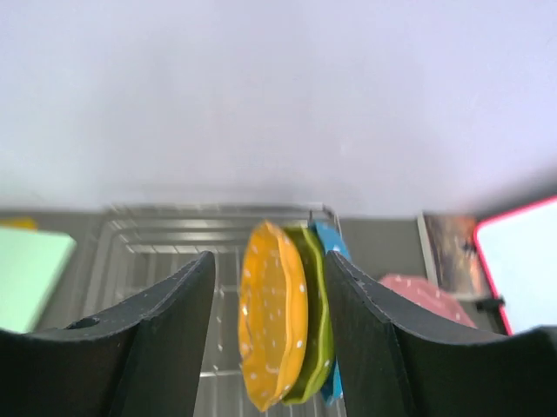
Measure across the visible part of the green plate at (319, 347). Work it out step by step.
Physical span ≈ 16.2 cm
Edge pixels: (308, 398), (310, 230)
Span in pixels = √((310 - 308)² + (398 - 230)²) = 168 px
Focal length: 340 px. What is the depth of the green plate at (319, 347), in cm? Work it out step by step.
Distance from the camera = focal length · physical span / span in pixels = 340 · 16.2 / 168 = 32.8 cm
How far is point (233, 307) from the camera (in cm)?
48.1
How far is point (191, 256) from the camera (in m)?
0.514
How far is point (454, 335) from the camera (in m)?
0.063
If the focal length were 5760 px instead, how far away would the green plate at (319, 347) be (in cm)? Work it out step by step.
Distance from the camera = focal length · physical span / span in pixels = 5760 · 16.2 / 168 = 555.4 cm
